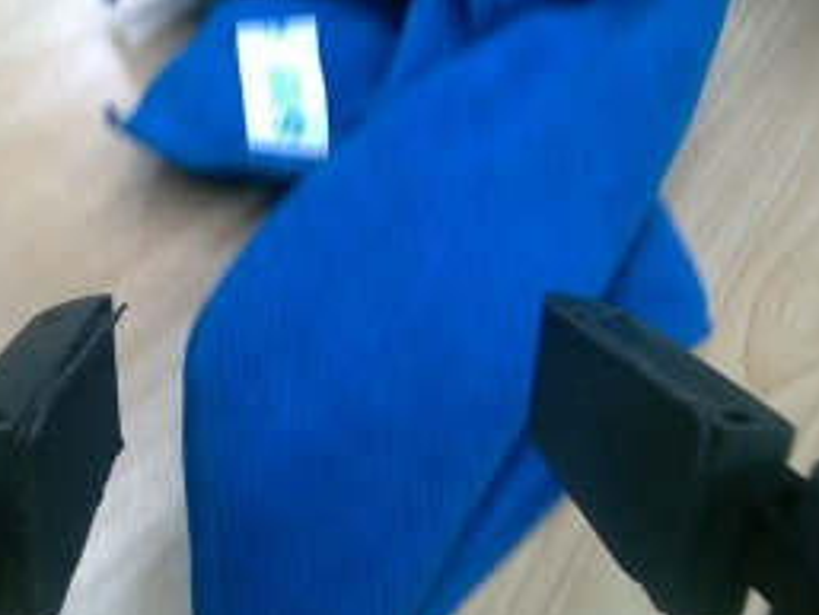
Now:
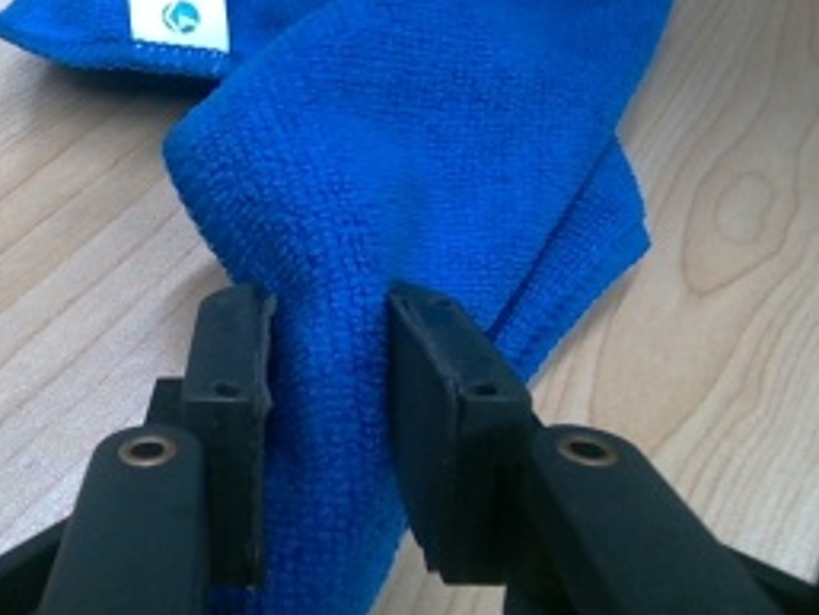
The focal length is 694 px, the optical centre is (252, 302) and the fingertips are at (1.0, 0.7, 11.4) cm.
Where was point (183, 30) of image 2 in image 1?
[291, 133]
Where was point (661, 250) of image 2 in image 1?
[724, 340]
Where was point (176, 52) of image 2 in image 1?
[284, 152]
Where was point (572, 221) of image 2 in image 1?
[621, 297]
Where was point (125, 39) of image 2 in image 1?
[238, 140]
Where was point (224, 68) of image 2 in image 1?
[321, 166]
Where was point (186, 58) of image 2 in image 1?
[292, 158]
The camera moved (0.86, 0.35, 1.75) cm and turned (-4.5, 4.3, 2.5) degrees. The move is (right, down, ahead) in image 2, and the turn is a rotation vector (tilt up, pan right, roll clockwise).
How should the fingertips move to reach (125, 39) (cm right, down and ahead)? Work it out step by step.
Match in image 1: (238, 140)
Lens distortion: small
With the camera's turn undone = (238, 140) rotated by (4.5, -4.3, -2.5) degrees = (176, 82)
Disparity in x = 176 − 125 = 51 px
Pixels from centre = 176 − 252 = -76 px
Depth = (focal length × move right − pixels from centre × move ahead) ÷ disparity = (694 × 0.86 − (-76) × 1.75) ÷ 51 = (596.84 − (-133)) ÷ 51 = 729.84 ÷ 51 = 14.3 cm
Right of the camera = (x − centre x) × depth ÷ focal length = (125 − 252) × 14.3 ÷ 694 = -2.6 cm
Down from the camera = (y − centre y) × depth ÷ focal length = (39 − 302) × 14.3 ÷ 694 = -5.4 cm
From the fingertips = (right, down, depth) − fingertips = (-2.6, -5.4, 14.3) − (1.0, 0.7, 11.4) = (-3.6, -6.1, 2.9) cm
Is that point where the fingertips would close? no
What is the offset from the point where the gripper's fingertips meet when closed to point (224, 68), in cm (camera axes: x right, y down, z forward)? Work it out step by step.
Match in image 1: (321, 166)
Lens distortion: small
With the camera's turn undone = (321, 166) rotated by (4.5, -4.3, -2.5) degrees = (262, 107)
Disparity in y = 107 − 68 = 39 px
Pixels from centre = 107 − 302 = -195 px
Depth = (focal length × move down − pixels from centre × move ahead) ÷ disparity = (694 × 0.35 − (-195) × 1.75) ÷ 39 = (242.9 − (-341.25)) ÷ 39 = 584.15 ÷ 39 = 15.0 cm
Right of the camera = (x − centre x) × depth ÷ focal length = (224 − 252) × 15.0 ÷ 694 = -0.6 cm
Down from the camera = (y − centre y) × depth ÷ focal length = (68 − 302) × 15.0 ÷ 694 = -5.1 cm
From the fingertips = (right, down, depth) − fingertips = (-0.6, -5.1, 15.0) − (1.0, 0.7, 11.4) = (-1.6, -5.8, 3.6) cm
Is that point where the fingertips would close? no
